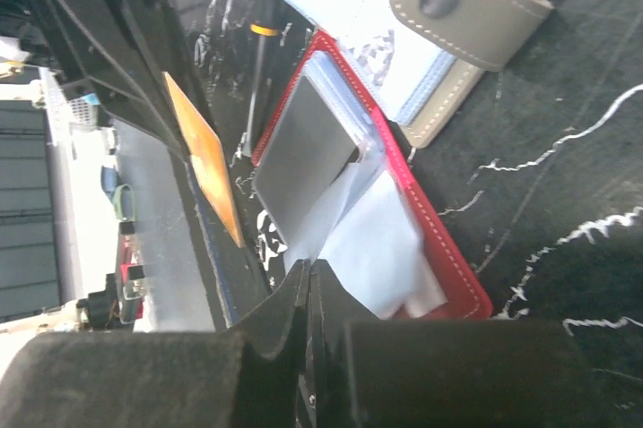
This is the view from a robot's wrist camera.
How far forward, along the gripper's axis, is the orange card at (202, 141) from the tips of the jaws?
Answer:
Approx. 6.3 cm.
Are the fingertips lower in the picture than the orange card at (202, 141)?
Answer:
Yes.
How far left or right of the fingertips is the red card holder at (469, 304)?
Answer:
Right 6.4 cm.
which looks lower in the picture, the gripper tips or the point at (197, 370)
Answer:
The point at (197, 370).
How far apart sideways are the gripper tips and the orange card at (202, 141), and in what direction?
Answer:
Left 4.4 cm.
